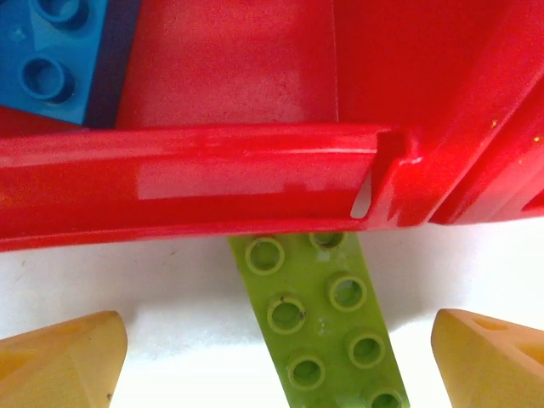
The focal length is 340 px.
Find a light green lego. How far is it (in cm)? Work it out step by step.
Location: (307, 280)
Endpoints: (265, 339), (378, 303)
Size in the image = √((378 − 265)² + (339 − 303)²) = 119 px
Real size ≈ 3.1 cm
Depth = focal length × real size / size in the image = 340 × 3.1 / 119 = 8.9 cm
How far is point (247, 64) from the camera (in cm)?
9.4
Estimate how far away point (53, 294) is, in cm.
10.0
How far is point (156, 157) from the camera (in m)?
0.055
